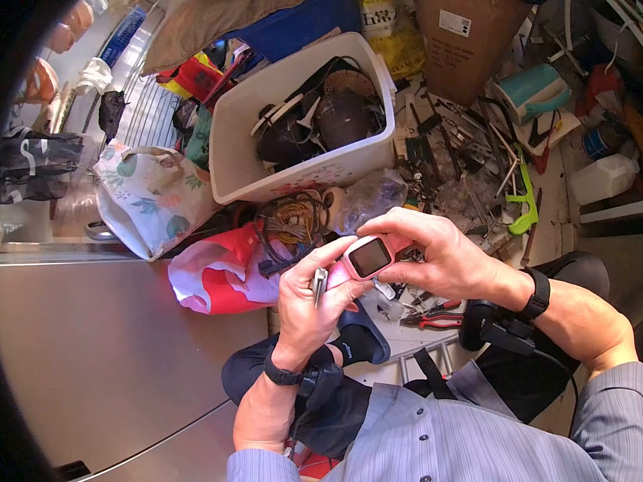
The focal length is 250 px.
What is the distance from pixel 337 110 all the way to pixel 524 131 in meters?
0.609

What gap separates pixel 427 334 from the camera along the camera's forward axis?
0.697m

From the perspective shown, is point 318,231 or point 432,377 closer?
point 432,377

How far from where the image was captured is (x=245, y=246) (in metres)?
0.555

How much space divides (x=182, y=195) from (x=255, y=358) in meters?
0.487

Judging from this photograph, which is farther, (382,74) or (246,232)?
(246,232)

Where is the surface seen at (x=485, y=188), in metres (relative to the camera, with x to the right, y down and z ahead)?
(0.439, -0.149, 0.555)

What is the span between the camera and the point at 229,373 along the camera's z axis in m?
0.370

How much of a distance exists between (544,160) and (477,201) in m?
0.292

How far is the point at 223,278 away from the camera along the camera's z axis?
0.568 metres

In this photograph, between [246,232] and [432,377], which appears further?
[246,232]

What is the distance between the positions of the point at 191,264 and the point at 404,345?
26.73 inches

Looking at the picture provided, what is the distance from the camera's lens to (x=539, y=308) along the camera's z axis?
179mm

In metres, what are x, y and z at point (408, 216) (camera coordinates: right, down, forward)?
(0.081, -0.024, 0.223)

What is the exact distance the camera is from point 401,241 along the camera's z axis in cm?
25.4

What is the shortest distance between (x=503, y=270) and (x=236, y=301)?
1.660ft

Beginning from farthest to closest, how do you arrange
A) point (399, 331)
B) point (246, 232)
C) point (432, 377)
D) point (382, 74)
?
point (399, 331), point (246, 232), point (382, 74), point (432, 377)

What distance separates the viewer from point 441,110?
67.9cm

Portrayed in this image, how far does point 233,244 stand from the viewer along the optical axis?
522 mm

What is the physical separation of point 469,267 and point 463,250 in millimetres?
17

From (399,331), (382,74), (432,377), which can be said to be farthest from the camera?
(399,331)

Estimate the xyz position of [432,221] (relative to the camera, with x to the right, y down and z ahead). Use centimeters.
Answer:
(10.2, -1.9, 21.2)

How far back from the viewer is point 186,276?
1.751 feet
